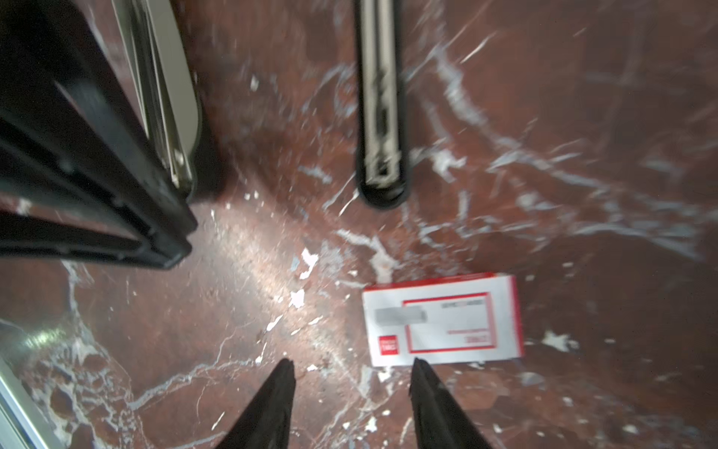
Looking at this photo, what's the depth of the box? [inches]
5.1 in.
Let me know the length of the box. [inches]
3.1 in.
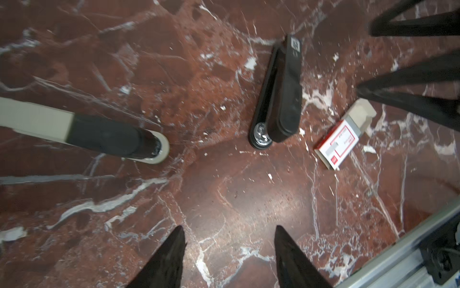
Looking at this photo, what's the depth of the black stapler? [inches]
6.7 in.
